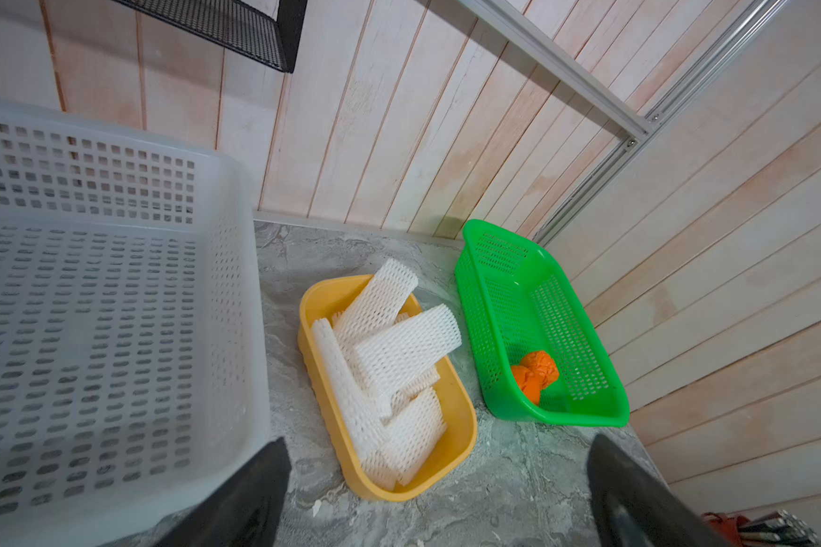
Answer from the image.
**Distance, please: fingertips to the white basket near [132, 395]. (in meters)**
0.337 meters.

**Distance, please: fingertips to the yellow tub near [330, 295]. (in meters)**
0.336 meters.

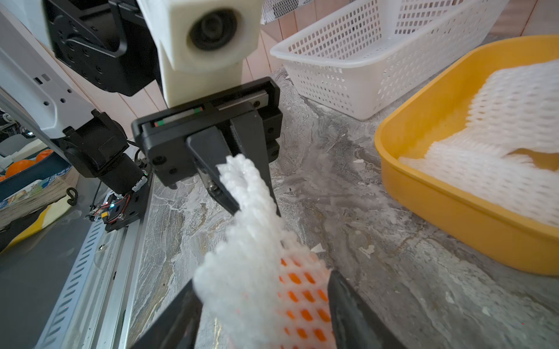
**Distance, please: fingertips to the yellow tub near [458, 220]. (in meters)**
0.155 meters.

